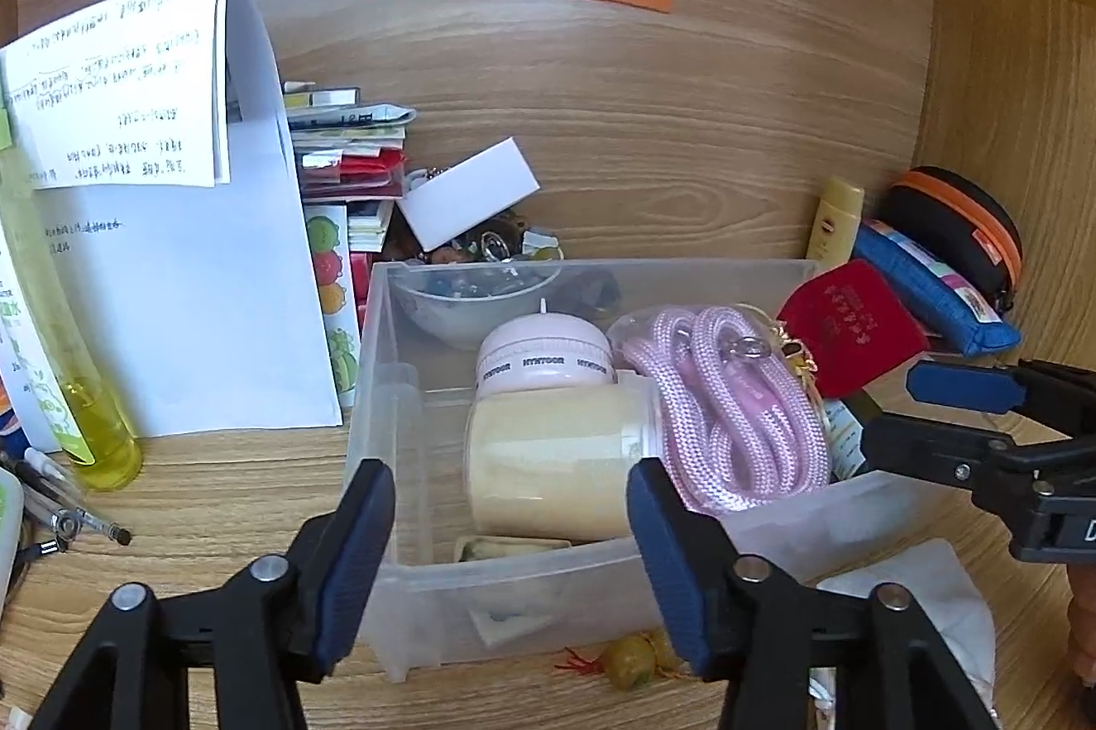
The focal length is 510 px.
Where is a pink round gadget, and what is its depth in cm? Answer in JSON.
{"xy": [542, 357], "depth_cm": 19.9}
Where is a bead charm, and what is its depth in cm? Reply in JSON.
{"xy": [633, 659], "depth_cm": 14.0}
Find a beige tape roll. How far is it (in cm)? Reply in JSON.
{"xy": [554, 460], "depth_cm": 16.4}
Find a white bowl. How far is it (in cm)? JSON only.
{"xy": [480, 303], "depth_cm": 24.9}
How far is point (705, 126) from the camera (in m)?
0.342
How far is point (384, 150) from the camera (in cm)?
20.5
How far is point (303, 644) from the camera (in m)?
0.061
